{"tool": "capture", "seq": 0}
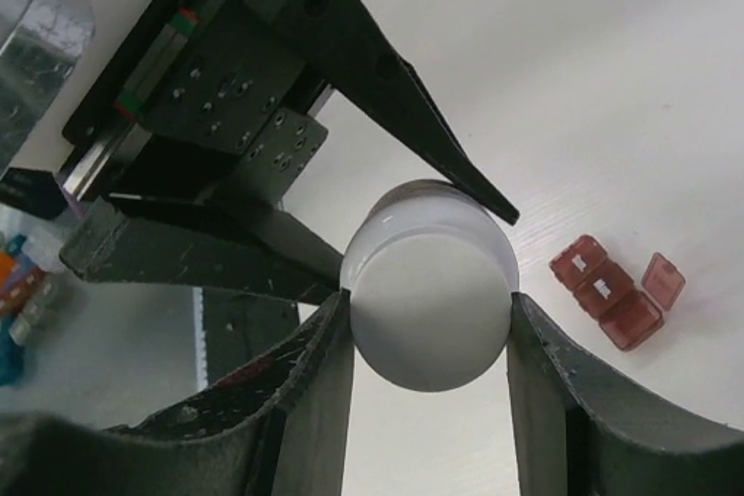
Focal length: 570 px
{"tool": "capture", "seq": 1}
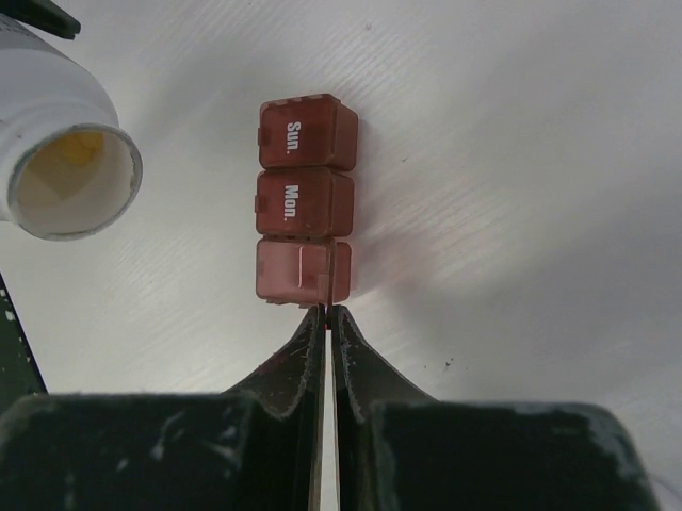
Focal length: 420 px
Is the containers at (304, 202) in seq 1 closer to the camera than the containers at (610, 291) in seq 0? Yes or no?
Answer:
yes
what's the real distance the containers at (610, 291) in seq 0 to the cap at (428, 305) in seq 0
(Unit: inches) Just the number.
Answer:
11.9
